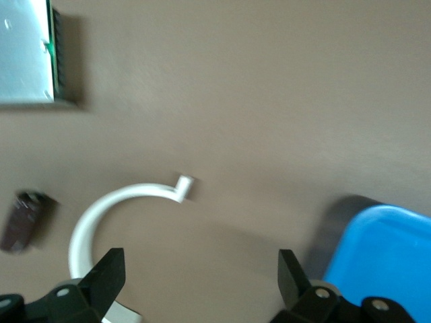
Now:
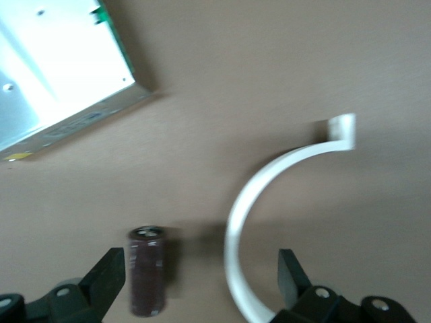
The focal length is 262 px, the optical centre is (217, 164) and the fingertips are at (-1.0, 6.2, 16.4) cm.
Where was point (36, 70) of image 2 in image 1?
out of view
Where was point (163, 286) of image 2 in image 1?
[29, 235]
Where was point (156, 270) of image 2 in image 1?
[26, 223]
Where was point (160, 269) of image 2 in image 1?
[31, 224]
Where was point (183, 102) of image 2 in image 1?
[95, 120]
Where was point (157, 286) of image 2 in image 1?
[22, 234]
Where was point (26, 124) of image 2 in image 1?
out of view
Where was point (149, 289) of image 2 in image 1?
[16, 234]
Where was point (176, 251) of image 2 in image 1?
[51, 216]
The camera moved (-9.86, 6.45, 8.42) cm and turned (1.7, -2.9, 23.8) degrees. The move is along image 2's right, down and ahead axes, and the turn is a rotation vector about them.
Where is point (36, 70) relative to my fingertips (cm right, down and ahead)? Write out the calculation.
In image 1: out of view, so can't triangulate
Depth ≈ 17.3 cm
Right of the camera ≈ -12.1 cm
Down from the camera ≈ -6.3 cm
From the fingertips = (right, down, depth) - fingertips = (-12.1, -6.3, 17.3) - (-1.0, 6.2, 16.4) = (-11.1, -12.5, 0.9) cm
Between the fingers? no
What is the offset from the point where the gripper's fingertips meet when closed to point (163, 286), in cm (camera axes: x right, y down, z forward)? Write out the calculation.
In image 1: (29, 235)
Lens distortion: small
Corrected for the turn = (29, 235) rotated by (-1.7, 2.9, -23.8) degrees = (91, 307)
Parallax in x = 91 - 163 = -72 px
Pixels from centre = 91 - 217 = -126 px
Depth = (focal length * move right - pixels from centre * move ahead) / parallax = (262 * (-9.86) - (-126) * 8.42) / (-72) = (-2583.32 - (-1060.92)) / (-72) = -1522.4 / (-72) = 21.1 cm
Right of the camera = (x - centre x) * depth / focal length = (163 - 217) * 21.1 / 262 = -4.3 cm
Down from the camera = (y - centre y) * depth / focal length = (286 - 164) * 21.1 / 262 = 9.8 cm
From the fingertips = (right, down, depth) - fingertips = (-4.3, 9.8, 21.1) - (-1.0, 6.2, 16.4) = (-3.3, 3.6, 4.7) cm
Between the fingers? no
